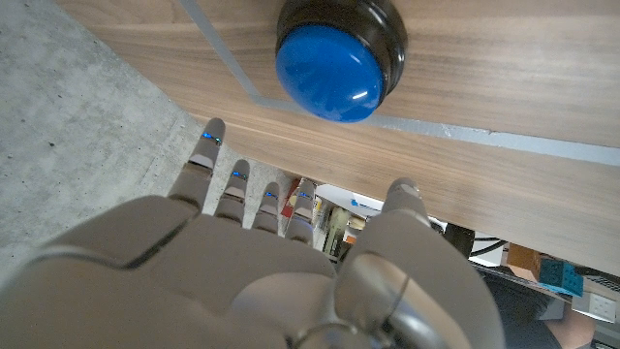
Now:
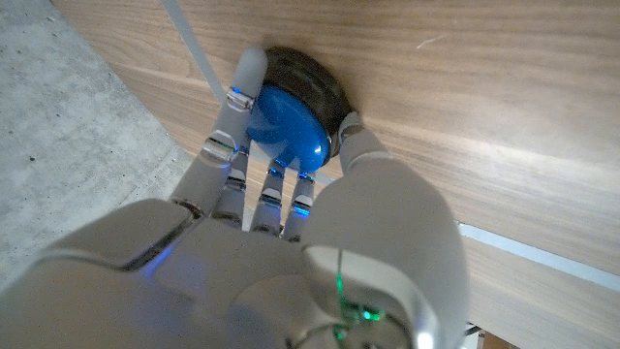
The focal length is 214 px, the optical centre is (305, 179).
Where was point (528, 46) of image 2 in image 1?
out of view
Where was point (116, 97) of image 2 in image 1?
[109, 67]
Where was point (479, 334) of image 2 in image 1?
[503, 249]
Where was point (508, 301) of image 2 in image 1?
[540, 210]
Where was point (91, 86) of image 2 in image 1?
[81, 59]
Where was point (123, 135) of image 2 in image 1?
[127, 107]
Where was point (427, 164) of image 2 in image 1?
[455, 66]
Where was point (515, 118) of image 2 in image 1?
out of view
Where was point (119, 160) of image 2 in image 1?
[131, 134]
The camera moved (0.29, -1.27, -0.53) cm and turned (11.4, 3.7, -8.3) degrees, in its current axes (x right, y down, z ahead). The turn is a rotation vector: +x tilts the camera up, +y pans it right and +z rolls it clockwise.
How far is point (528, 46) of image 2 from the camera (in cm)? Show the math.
In image 1: out of view, so can't triangulate
Estimated depth ~ 8.3 cm
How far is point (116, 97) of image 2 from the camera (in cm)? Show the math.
In image 1: (109, 67)
Lens distortion: small, but non-square pixels can throw off triangulation
Estimated depth ~ 32.3 cm
